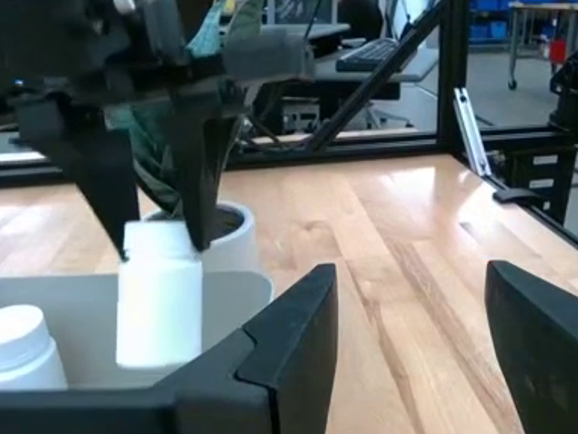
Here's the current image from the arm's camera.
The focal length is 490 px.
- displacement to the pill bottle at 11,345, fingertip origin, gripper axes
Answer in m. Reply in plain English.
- 0.193 meters to the left, 0.105 meters down and 0.113 meters forward in the gripper frame.
